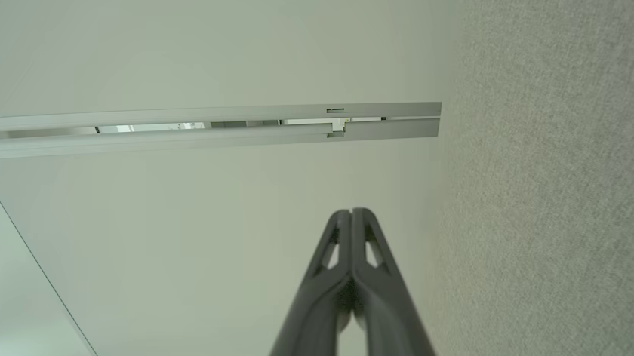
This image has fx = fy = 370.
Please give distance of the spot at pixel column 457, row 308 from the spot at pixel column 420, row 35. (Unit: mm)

503

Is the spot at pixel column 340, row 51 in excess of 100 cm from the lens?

no

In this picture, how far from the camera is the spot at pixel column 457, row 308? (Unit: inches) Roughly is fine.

14

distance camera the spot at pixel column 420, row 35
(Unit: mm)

676

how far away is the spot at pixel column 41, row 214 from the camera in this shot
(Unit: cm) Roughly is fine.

90

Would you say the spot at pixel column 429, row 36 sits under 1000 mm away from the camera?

yes

